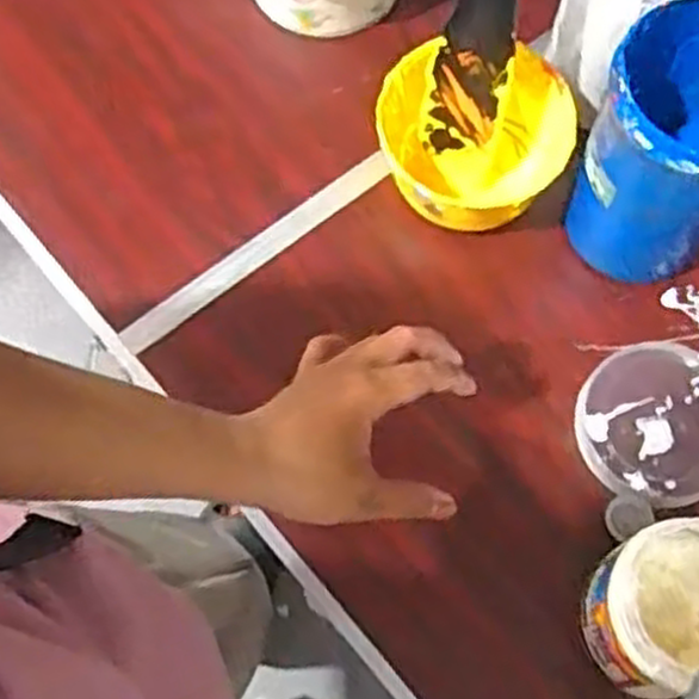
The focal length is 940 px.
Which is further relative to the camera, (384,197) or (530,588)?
(384,197)

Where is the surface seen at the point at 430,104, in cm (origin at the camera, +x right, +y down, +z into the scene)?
(4.9, -14.4, 56.0)

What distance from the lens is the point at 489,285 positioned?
58.7cm

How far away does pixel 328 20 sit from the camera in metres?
0.634

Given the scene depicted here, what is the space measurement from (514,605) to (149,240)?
0.312 metres

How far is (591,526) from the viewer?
0.525 meters

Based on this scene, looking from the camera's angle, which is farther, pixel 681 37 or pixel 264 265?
pixel 264 265

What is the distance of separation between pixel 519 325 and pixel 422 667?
8.42 inches

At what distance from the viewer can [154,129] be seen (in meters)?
0.626

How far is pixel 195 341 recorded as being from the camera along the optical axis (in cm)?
57.5

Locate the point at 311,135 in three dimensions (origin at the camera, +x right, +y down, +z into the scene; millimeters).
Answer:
(-22, -135, 606)

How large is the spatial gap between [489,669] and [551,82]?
0.341 meters

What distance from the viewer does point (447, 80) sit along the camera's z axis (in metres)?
0.546

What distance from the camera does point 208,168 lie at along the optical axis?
0.611 meters

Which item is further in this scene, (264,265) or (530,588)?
(264,265)

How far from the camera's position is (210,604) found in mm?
530

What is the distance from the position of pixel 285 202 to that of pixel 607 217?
0.654 feet

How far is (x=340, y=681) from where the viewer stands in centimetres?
114.3

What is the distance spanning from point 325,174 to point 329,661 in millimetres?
750

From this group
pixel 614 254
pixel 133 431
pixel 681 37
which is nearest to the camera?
pixel 133 431

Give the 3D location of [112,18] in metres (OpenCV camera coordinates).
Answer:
(-0.154, -0.218, 0.653)

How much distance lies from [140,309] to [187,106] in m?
0.141

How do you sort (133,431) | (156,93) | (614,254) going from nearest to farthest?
(133,431) < (614,254) < (156,93)
